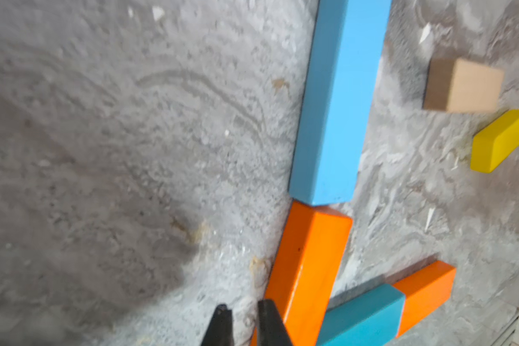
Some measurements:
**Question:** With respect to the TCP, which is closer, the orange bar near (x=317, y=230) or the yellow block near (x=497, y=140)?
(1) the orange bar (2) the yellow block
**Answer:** (1) the orange bar

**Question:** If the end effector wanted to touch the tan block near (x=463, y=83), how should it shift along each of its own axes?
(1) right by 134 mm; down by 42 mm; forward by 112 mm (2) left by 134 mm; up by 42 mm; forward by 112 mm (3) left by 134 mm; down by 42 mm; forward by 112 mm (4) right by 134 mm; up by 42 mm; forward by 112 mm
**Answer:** (4) right by 134 mm; up by 42 mm; forward by 112 mm

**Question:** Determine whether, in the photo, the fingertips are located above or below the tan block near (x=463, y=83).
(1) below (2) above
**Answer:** (1) below

